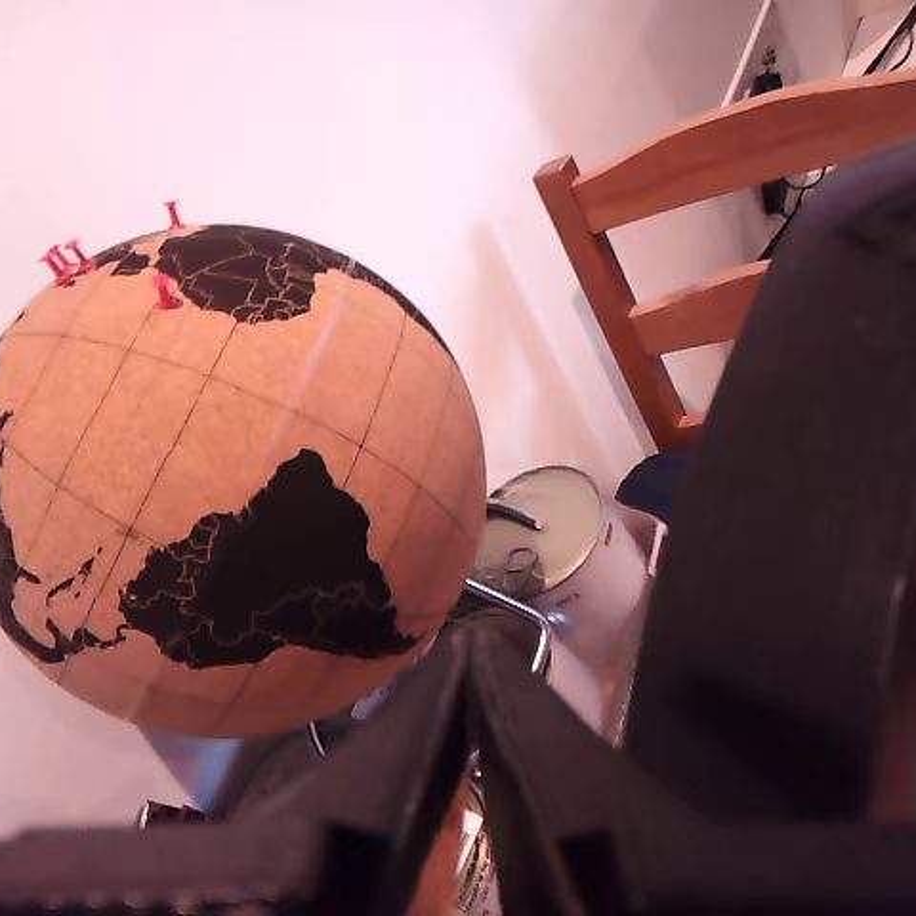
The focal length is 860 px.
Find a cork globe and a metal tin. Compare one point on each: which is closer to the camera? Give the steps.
Cork globe: at (218, 478), depth ≈ 30.8 cm
Metal tin: at (552, 533), depth ≈ 51.8 cm
Compare the depths: 30.8 < 51.8
Closer to the camera: cork globe
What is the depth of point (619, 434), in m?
0.879
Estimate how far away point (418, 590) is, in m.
0.361
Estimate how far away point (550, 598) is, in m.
0.494
